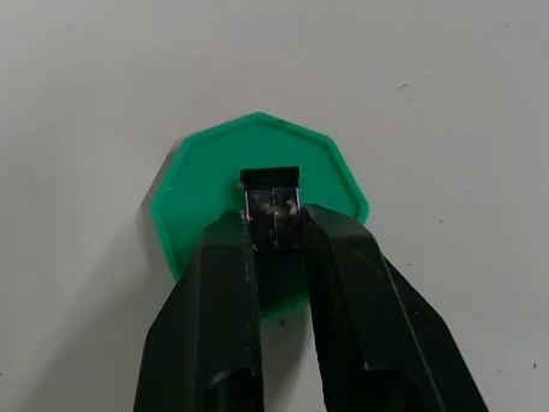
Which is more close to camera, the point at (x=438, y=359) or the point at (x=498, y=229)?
The point at (x=438, y=359).
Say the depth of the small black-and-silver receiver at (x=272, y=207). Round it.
Approx. 0.10 metres.
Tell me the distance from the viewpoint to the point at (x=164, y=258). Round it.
Approx. 0.11 metres.
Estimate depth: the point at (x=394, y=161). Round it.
Approx. 0.12 metres.
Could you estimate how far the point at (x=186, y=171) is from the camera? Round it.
Approx. 0.11 metres.
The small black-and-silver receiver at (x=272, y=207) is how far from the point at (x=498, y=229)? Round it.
Approx. 0.05 metres.
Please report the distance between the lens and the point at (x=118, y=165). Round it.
Approx. 0.12 metres.
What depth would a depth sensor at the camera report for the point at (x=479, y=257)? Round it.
Approx. 0.11 metres.
